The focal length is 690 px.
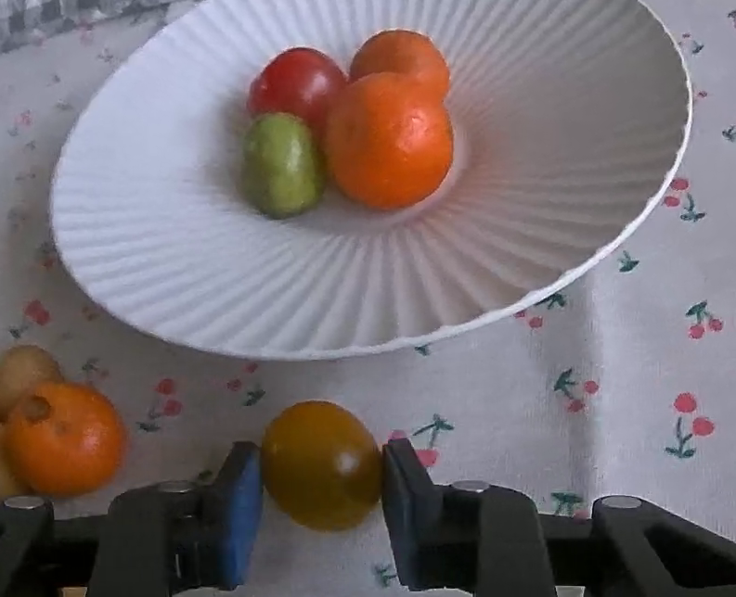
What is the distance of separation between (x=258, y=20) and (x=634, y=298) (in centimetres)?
18.9

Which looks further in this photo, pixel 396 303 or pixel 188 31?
pixel 188 31

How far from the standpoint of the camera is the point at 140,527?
81 millimetres

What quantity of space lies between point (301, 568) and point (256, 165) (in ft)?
0.405

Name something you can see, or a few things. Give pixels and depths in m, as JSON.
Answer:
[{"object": "green fruit", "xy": [281, 164], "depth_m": 0.212}, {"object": "yellow-orange tomato", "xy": [321, 461], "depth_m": 0.130}, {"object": "red tomato", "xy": [294, 86], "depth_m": 0.228}, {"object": "white ribbed plate", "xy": [552, 20], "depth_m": 0.232}]

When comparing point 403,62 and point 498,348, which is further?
point 403,62

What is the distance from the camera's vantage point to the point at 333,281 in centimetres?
19.1

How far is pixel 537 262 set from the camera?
0.162m

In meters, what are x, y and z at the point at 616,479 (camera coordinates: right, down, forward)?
(0.060, 0.044, 0.156)

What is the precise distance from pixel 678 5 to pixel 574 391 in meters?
0.190

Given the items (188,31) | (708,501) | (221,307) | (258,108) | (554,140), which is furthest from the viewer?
(188,31)

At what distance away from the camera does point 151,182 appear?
23.0cm

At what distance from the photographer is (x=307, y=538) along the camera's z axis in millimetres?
165

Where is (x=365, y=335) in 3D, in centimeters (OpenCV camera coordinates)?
(-0.1, 0.8, 15.5)

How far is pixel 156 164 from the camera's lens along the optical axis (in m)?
0.236

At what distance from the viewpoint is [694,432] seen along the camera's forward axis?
15.9cm

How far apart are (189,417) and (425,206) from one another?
0.323ft

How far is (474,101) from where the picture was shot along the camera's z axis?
0.242m
